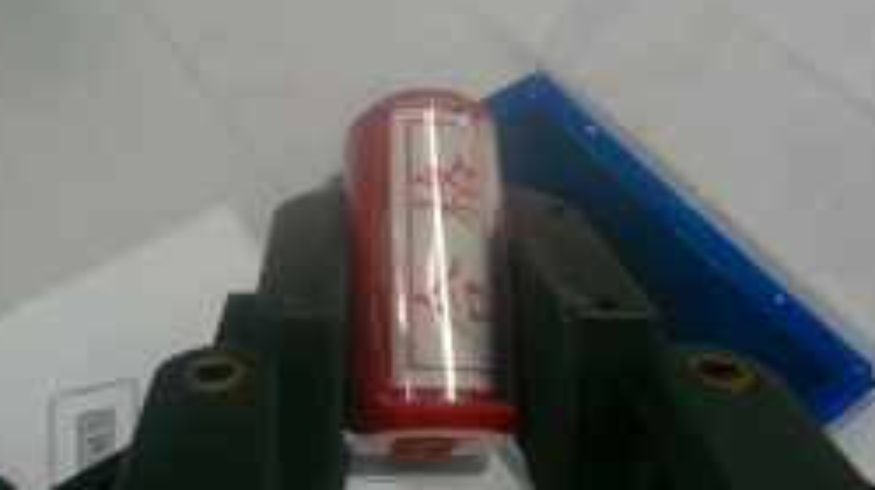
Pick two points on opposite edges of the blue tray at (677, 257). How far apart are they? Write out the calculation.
Real size ≈ 13.0 cm
Opposite edges: (488, 99), (841, 412)
Size in the image = √((841 − 488)² + (412 − 99)²) = 472 px
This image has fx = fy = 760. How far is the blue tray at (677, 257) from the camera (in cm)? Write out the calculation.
Distance from the camera = focal length × real size / size in the image = 760 × 13.0 / 472 = 20.9 cm
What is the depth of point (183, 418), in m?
0.064
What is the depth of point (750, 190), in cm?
24.5
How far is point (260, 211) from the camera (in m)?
0.246
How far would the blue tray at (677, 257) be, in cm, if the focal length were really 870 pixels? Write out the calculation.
Distance from the camera = focal length × real size / size in the image = 870 × 13.0 / 472 = 24.0 cm
